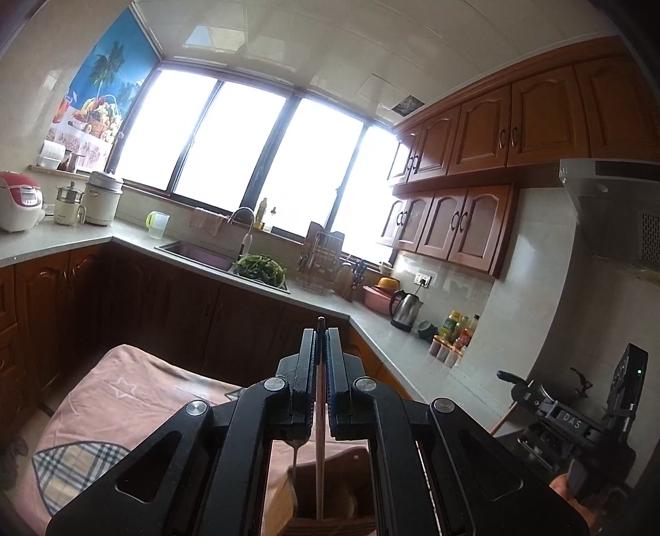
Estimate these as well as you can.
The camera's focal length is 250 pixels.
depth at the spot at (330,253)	5.6 ft
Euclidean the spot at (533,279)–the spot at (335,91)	6.1 ft
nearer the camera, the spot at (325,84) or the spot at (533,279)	The spot at (533,279)
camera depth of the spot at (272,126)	6.0 ft
